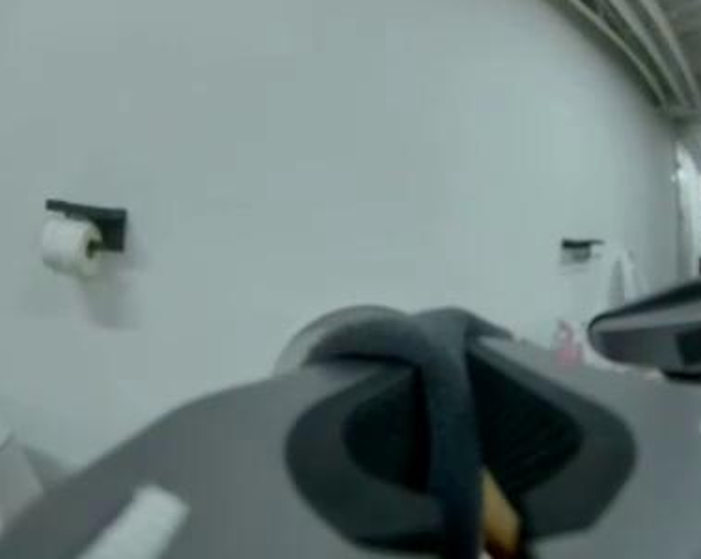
Along the viewing direction, how far away is the spot at pixel (336, 289)?
A) 9 centimeters
B) 78 centimeters
C) 18 centimeters
D) 38 centimeters
B
How far are the spot at pixel (567, 103) and the spot at pixel (634, 86) from each other?
A) 549 centimeters
B) 143 centimeters
C) 280 centimeters
D) 73 centimeters
B
The spot at pixel (521, 299) is how far from the spot at pixel (550, 263)?
A) 7 centimeters
B) 24 centimeters
C) 13 centimeters
D) 45 centimeters
B
distance camera the spot at pixel (521, 299)
A) 100 centimeters
B) 165 centimeters
A
For the log: distance between the spot at pixel (494, 166) and the spot at pixel (431, 224)?
A) 154 centimeters
B) 95 centimeters
C) 58 centimeters
D) 35 centimeters
D
Say the depth of the spot at pixel (567, 103).
A) 57 centimeters
B) 92 centimeters
B
Would you say the spot at pixel (431, 224) sits under 200 centimeters away from the camera?
A) No
B) Yes
B
Find the depth of the spot at pixel (550, 263).
A) 64 centimeters
B) 270 centimeters
C) 103 centimeters
D) 167 centimeters
C
